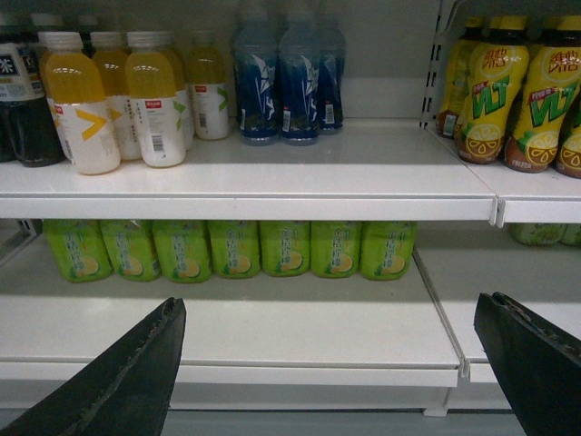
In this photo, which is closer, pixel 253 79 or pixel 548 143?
pixel 548 143

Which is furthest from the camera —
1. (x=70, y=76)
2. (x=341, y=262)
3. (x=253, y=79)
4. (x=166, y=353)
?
(x=341, y=262)

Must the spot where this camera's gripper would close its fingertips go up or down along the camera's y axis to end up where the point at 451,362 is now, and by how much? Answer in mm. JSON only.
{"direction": "down", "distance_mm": 195}

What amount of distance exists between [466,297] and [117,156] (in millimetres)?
654

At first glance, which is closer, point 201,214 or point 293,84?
point 201,214

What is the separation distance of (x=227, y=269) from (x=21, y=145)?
388mm

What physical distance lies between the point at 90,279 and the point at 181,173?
354 mm

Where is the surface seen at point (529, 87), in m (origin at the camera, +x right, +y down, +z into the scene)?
(0.324, -0.191, 0.505)

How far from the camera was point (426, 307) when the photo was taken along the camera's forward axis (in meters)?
0.669

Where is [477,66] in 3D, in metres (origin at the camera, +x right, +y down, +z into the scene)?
(0.263, -0.231, 0.529)

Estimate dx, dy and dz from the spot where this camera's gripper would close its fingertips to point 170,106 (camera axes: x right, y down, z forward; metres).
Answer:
(-0.193, -0.192, 0.419)

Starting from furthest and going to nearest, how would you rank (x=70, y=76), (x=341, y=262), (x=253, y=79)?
1. (x=341, y=262)
2. (x=253, y=79)
3. (x=70, y=76)

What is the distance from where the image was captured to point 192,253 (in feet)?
2.246

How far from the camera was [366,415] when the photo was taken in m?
0.666

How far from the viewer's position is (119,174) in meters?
0.534

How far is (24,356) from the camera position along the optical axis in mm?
578

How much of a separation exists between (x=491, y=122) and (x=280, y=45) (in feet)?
1.154

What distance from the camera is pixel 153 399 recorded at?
0.082m

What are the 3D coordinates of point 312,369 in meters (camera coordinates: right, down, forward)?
(0.022, 0.227, 0.565)

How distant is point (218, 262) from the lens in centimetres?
70.7

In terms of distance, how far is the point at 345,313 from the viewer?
25.82 inches

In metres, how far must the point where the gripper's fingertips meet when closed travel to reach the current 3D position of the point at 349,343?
0.535

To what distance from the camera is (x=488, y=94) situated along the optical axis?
52.6cm

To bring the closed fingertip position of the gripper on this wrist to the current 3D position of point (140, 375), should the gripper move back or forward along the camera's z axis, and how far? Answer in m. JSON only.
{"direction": "back", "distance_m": 0.027}

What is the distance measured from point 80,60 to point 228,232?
0.342 meters

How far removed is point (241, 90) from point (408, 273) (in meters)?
0.482
